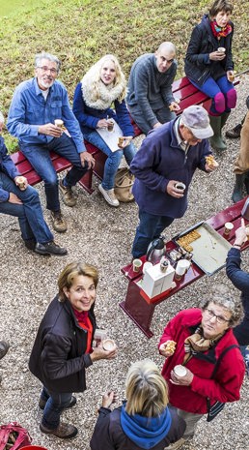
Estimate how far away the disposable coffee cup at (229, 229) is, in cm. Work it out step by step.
Opposite edges: (228, 222), (228, 235)
Actual span ~ 14.1 cm
Span in the image = 235 - 222 = 13 px
Focal length ~ 490 px
Depth = focal length * actual span / span in the image = 490 * 14.1 / 13 = 531.5 cm
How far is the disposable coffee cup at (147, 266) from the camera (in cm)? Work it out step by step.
Opposite edges: (152, 263), (142, 273)
Actual span ~ 13.2 cm
Span in the image = sqrt((152 - 142)**2 + (273 - 263)**2) = 14 px
Depth = focal length * actual span / span in the image = 490 * 13.2 / 14 = 462.0 cm
